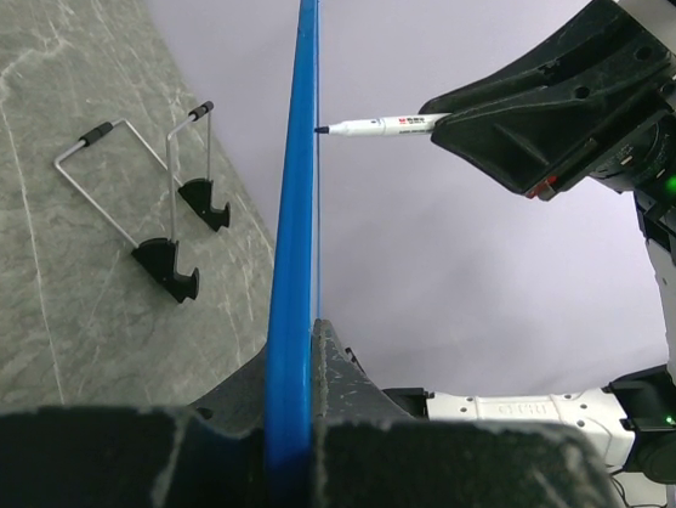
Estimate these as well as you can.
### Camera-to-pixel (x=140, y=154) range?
approximately 54.3cm

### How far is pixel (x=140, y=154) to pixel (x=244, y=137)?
approximately 26.5cm

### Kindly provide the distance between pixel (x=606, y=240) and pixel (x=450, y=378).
approximately 31.8cm

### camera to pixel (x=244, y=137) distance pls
approximately 78.6cm

